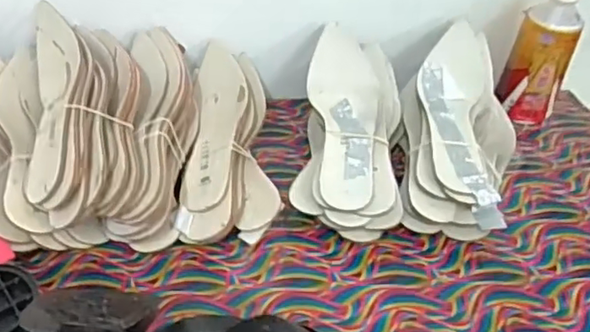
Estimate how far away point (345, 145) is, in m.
0.649
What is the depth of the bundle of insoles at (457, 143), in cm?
68.2
